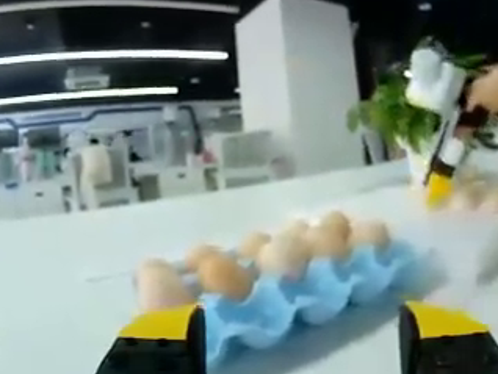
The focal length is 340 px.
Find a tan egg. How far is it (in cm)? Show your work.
Position in the image: (367, 233)
Opposite edges: (350, 235), (389, 235)
Size in pixels = 389 - 350 = 39 px
Actual size ≈ 3.9 cm
Depth = focal length × actual size / size in pixels = 340 × 3.9 / 39 = 34.0 cm
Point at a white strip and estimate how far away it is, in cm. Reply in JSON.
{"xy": [147, 89], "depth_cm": 459.9}
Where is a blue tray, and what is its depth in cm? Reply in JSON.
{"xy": [367, 265], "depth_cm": 27.2}
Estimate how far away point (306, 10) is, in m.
3.610
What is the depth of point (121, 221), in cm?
67.1
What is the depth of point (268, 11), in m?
3.601
